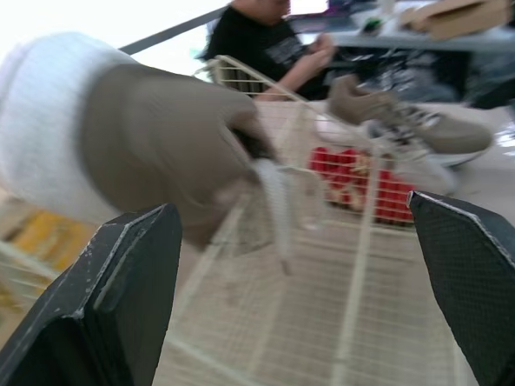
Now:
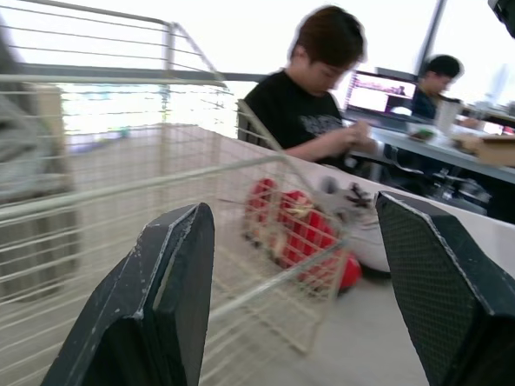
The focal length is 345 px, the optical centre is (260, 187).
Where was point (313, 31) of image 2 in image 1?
out of view
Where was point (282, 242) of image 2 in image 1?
[360, 195]
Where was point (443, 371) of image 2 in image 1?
on the gripper
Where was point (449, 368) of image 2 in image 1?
on the gripper
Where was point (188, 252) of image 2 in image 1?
on the gripper
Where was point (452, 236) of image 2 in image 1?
on the gripper
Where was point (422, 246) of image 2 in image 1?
on the gripper
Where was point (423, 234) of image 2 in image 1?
on the gripper
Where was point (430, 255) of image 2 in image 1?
on the gripper
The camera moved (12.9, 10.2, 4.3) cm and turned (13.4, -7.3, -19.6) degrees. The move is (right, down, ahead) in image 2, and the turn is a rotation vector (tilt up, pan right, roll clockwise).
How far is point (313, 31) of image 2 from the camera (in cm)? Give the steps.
Match in image 1: out of view, so can't triangulate
Depth by eye ≈ 92.7 cm
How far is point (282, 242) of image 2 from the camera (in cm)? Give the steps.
Match in image 1: (360, 195)
Lens distortion: small
Without the rotation = (360, 195) rotated by (-13.4, 7.3, 19.6) degrees = (391, 323)
Shift in x = 391 − 282 = 109 px
Pixels from centre = 391 − 260 = 131 px
Depth = (focal length × move right − pixels from centre × move ahead) / shift = (345 × 12.9 − 131 × 4.3) / 109 = (4450.5 − 563.3) / 109 = 3887.2 / 109 = 35.7 cm
